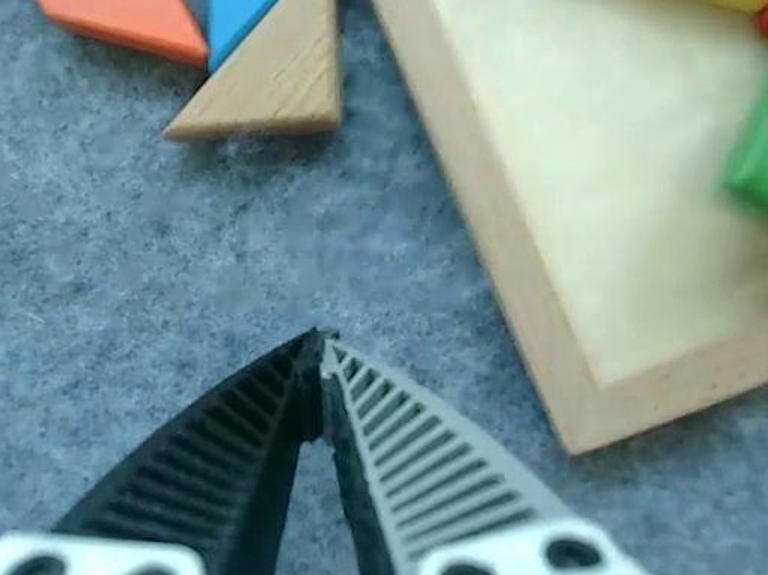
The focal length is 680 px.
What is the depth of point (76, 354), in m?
0.14
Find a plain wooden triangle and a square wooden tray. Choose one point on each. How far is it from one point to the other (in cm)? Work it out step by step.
Plain wooden triangle: pixel (274, 77), depth ≈ 12.7 cm
Square wooden tray: pixel (467, 173), depth ≈ 12.3 cm
Difference across the image ≈ 4.0 cm
Depth difference = 12.7 - 12.3 = 0.4 cm
Total distance = √(difference across the image² + depth difference²) = √(4.0² + 0.4²) = 4.0 cm
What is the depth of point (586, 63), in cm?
12.8
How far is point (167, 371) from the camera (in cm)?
13.6
